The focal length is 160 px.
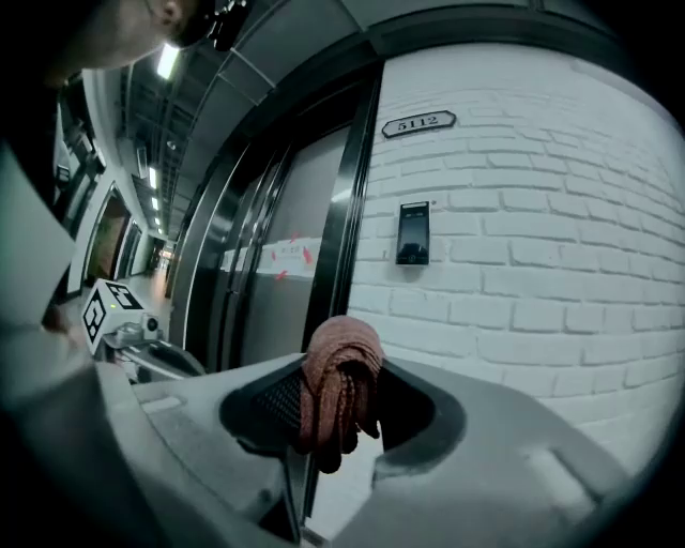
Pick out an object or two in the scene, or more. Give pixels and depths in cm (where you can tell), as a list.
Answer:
- number plate (419, 124)
- cloth (339, 383): 7.3 cm

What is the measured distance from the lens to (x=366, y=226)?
436 millimetres

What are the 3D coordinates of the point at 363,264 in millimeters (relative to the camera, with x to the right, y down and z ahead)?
(49, -23, 414)

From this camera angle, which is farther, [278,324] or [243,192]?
[243,192]

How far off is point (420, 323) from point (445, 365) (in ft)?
0.33

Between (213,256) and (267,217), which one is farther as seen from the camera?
(213,256)

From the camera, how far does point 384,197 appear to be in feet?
1.40

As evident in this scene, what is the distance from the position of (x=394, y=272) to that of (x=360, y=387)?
1.036 ft

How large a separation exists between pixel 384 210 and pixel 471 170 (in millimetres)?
258

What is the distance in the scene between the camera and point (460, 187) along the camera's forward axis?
320 mm

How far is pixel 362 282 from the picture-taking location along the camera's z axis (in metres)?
0.40

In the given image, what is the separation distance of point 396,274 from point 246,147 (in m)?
2.93

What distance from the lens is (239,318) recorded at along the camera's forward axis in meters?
0.96

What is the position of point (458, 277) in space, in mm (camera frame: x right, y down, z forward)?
(233, 8, 291)

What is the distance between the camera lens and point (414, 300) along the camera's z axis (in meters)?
0.33

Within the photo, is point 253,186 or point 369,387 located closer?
point 369,387

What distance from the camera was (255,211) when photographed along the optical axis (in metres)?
1.18

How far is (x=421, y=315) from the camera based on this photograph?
315 mm
